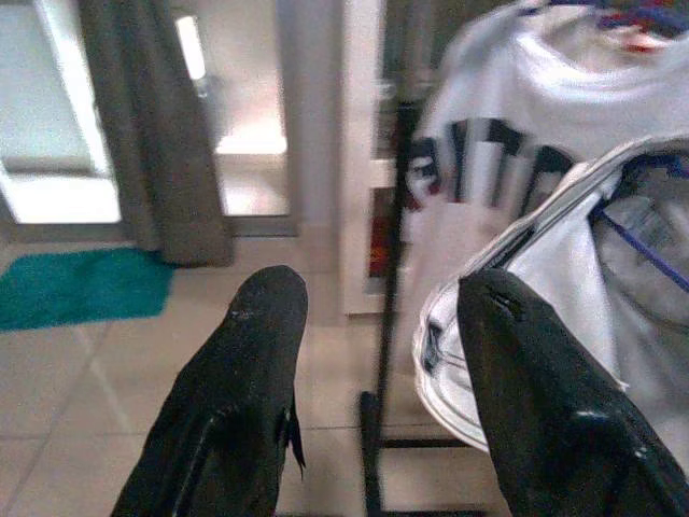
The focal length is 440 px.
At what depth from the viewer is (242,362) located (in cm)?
6.5

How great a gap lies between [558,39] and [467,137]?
12.2 cm

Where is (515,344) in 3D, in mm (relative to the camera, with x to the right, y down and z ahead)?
(28, 14, 73)

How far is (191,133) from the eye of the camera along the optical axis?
1.043 metres

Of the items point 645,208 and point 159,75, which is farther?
point 159,75

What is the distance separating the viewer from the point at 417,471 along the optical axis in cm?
87.0

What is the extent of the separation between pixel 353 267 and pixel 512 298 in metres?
0.982

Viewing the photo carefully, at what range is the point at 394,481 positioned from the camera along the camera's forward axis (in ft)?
2.798

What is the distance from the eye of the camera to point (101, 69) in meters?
0.951

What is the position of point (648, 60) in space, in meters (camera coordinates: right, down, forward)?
(0.250, -0.164, 0.362)

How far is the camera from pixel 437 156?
1.686ft

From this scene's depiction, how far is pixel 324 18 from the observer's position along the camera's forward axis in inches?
40.55

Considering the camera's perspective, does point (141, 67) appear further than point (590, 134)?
Yes

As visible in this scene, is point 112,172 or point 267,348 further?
point 112,172

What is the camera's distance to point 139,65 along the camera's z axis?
947 mm

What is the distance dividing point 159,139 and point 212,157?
127 mm

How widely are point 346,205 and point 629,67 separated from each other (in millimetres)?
631

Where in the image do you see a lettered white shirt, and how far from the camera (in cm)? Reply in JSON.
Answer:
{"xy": [517, 130], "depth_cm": 44.5}
